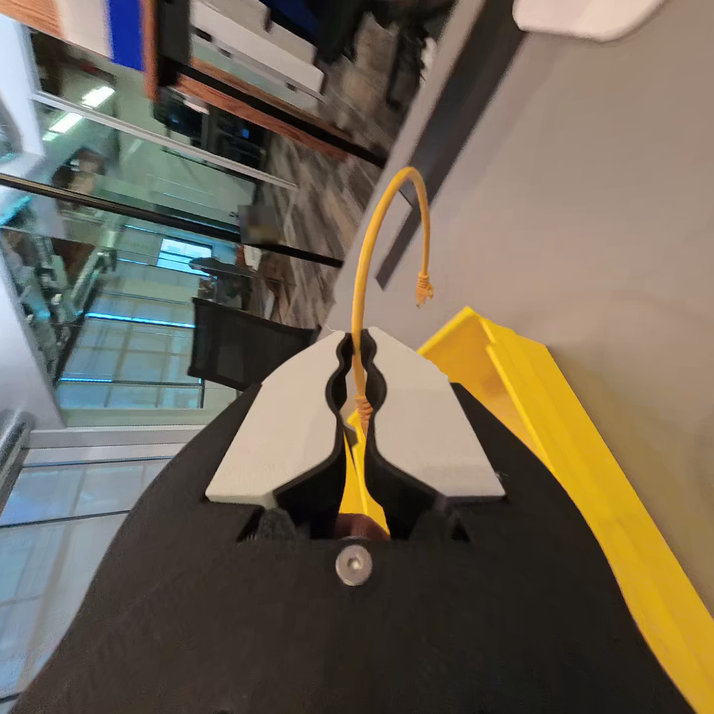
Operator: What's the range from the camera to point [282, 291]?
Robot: approximately 3989 mm
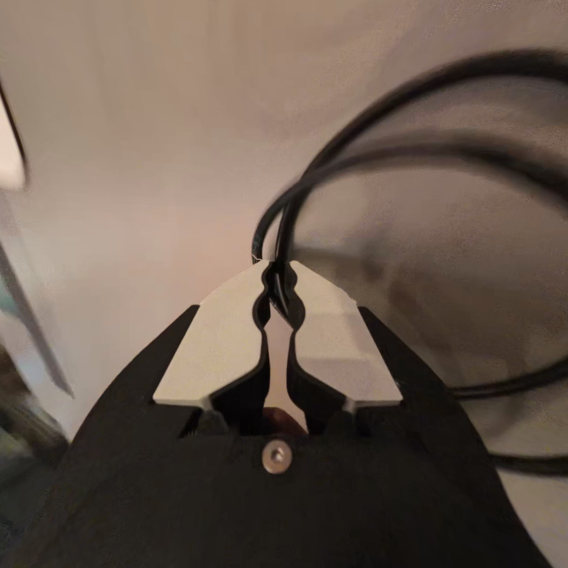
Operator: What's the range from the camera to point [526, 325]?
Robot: approximately 110 mm
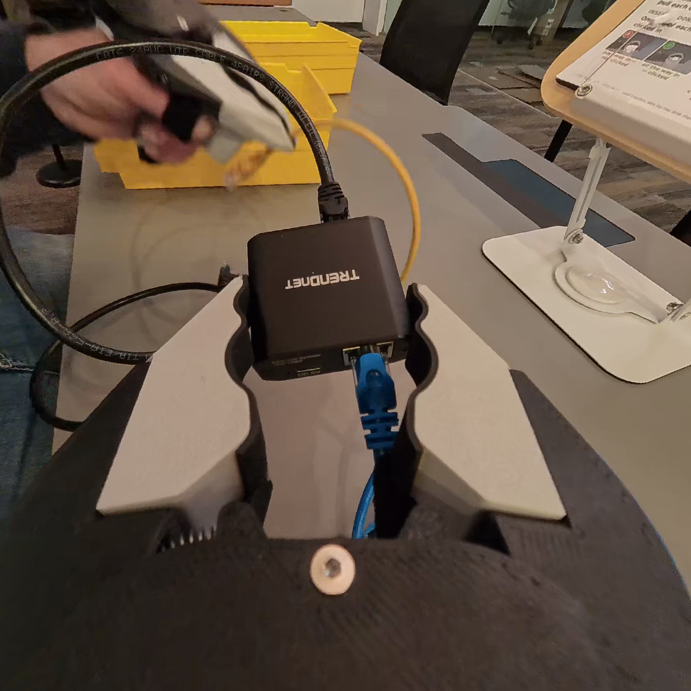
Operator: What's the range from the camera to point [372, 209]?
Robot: approximately 496 mm
